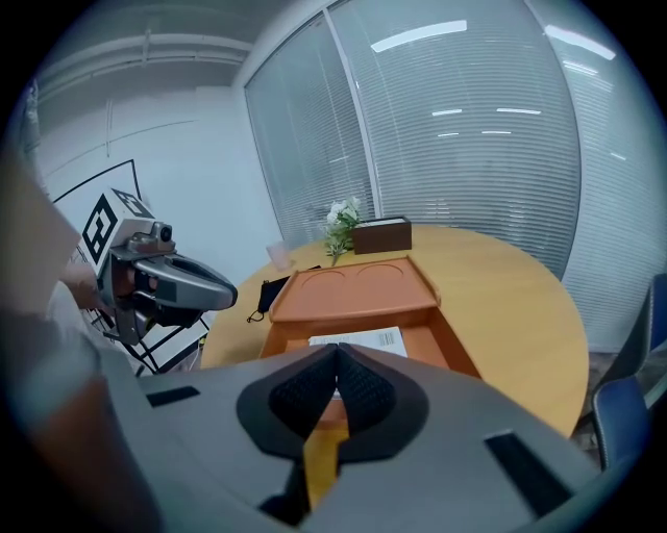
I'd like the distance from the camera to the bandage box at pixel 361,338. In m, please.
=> 0.206 m
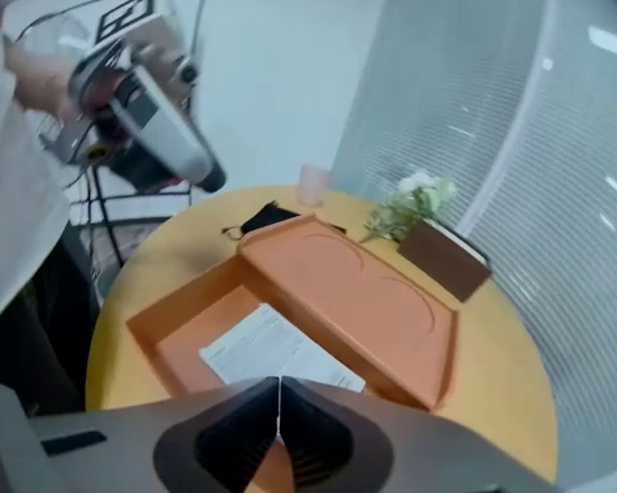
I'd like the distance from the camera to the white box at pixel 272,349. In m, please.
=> 0.162 m
